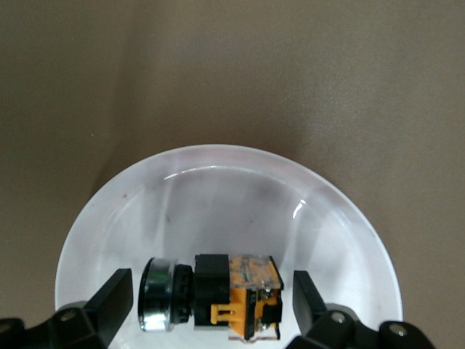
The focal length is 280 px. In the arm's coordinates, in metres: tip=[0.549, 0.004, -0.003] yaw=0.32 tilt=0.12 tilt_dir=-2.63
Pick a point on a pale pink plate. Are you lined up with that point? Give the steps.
Pale pink plate: at (218, 203)
Where the gripper would land: (215, 278)
Error right in the image ≈ 0.003 m
Error up in the image ≈ 0.043 m
Image right, in the arm's axes = (cos(yaw), sin(yaw)) = (cos(0.32), sin(0.32)) = (0.949, 0.315)
Image up, in the arm's axes = (-sin(yaw), cos(yaw)) = (-0.315, 0.949)
Move = error right × image right + error up × image up = 0.003 × (0.949, 0.315) + 0.043 × (-0.315, 0.949) = (-0.011, 0.042) m
Goal = tip + move = (0.549, 0.004) + (-0.011, 0.042) = (0.538, 0.046) m
Distance to move = √((-0.011)² + 0.042²) = 0.043 m
Lined up (within 0.02 m)? 0.043 ≥ 0.02, so no
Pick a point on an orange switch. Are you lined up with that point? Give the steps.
Orange switch: at (236, 295)
Where the gripper would land: (215, 278)
Error right in the image ≈ 0.015 m
Error up in the image ≈ 0.008 m (measured in the arm's xy plane; from this camera angle, the point appears below the landing spot)
Image right, in the arm's axes = (cos(yaw), sin(yaw)) = (cos(0.32), sin(0.32)) = (0.949, 0.315)
Image up, in the arm's axes = (-sin(yaw), cos(yaw)) = (-0.315, 0.949)
Move = error right × image right + error up × image up = 0.015 × (0.949, 0.315) + 0.008 × (-0.315, 0.949) = (0.012, 0.012) m
Goal = tip + move = (0.549, 0.004) + (0.012, 0.012) = (0.561, 0.016) m
Distance to move = √(0.012² + 0.012²) = 0.017 m
Lined up (within 0.02 m)? 0.017 < 0.02, so yes
